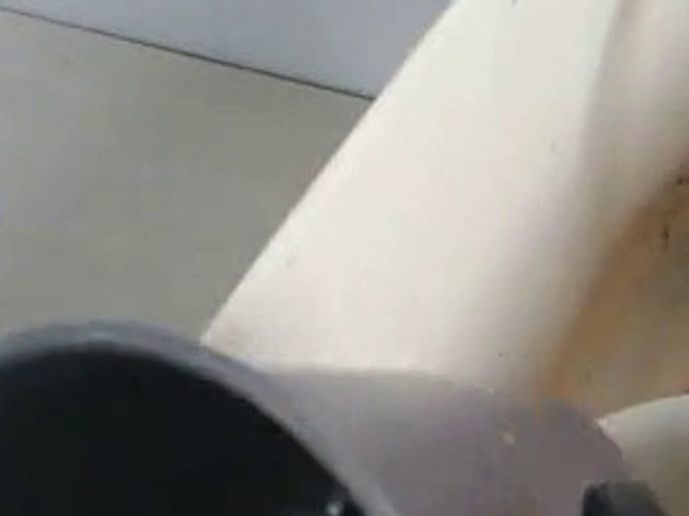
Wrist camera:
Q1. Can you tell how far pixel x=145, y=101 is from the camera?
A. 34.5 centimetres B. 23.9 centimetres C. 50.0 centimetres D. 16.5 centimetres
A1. C

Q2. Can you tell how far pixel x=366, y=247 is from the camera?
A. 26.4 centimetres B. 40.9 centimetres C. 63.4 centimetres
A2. A

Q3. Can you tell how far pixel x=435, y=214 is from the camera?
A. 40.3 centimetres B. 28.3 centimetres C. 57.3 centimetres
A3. B

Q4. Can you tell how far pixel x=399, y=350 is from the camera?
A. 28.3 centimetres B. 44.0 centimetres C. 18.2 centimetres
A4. A

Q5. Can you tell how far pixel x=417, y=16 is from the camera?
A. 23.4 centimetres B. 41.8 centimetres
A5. B

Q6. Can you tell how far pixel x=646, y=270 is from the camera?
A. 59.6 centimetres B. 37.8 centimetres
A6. B

